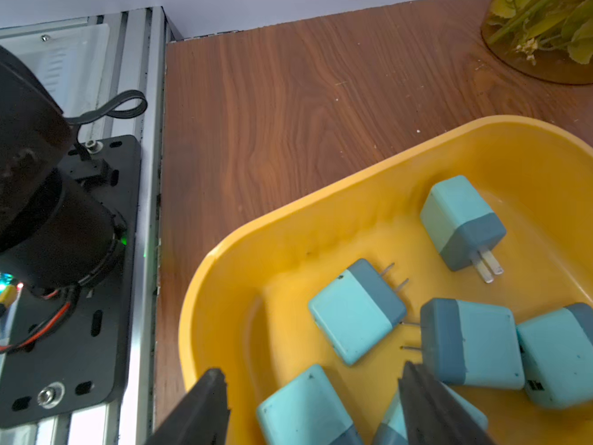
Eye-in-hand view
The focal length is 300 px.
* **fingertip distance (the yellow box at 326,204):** 9.9 cm.
